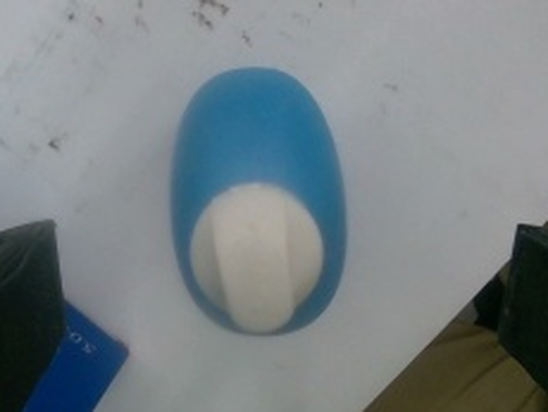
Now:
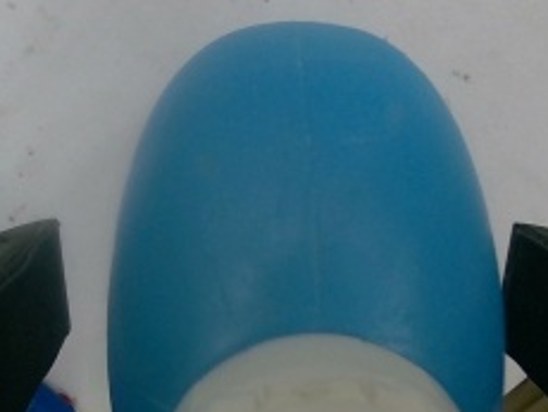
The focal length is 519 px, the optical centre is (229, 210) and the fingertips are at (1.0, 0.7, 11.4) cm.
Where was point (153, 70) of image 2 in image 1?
[174, 98]
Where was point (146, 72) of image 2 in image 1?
[169, 100]
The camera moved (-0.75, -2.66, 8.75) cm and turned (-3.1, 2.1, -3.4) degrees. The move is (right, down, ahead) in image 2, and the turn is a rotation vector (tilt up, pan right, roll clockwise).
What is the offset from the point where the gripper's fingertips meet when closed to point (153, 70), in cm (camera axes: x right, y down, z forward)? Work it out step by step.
Match in image 1: (174, 98)
Lens distortion: small
Corrected for the turn = (174, 98) rotated by (3.1, -2.1, 3.4) degrees = (162, 64)
Disparity in x = 162 - 153 = 9 px, too small to triangulate
Estimated depth ≈ 21.6 cm
Right of the camera = (x - centre x) × depth / focal length = (153 - 229) × 21.6 / 519 = -3.2 cm
Down from the camera = (y - centre y) × depth / focal length = (70 - 210) × 21.6 / 519 = -5.8 cm
Offset = (right, down, depth) - fingertips = (-3.2, -5.8, 21.6) - (1.0, 0.7, 11.4) = (-4.2, -6.5, 10.2) cm
If I closed now, would that point be between the fingertips? no
